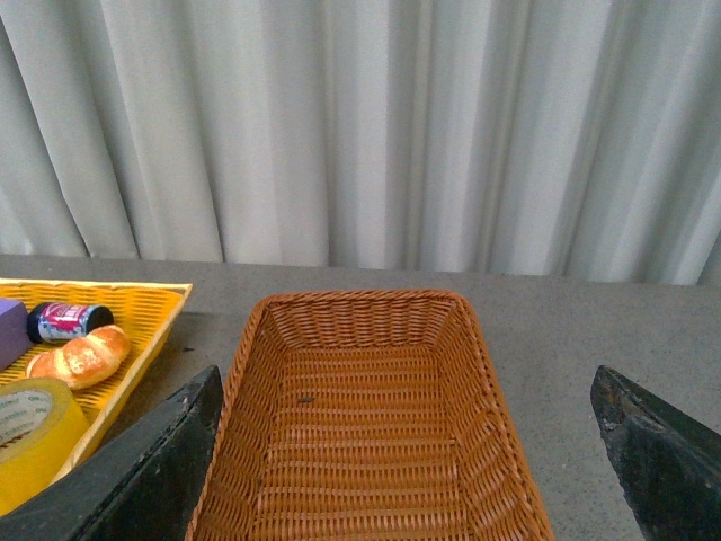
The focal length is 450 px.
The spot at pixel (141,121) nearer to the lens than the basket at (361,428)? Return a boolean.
False
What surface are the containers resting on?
A grey tabletop
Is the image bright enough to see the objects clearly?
Yes, the scene is evenly lit and the objects are easy to see.
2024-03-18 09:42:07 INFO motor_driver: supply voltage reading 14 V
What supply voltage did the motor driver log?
The motor driver logged a supply voltage of 14 V.
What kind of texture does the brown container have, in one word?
Woven
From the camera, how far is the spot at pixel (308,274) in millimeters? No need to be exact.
About 700mm.
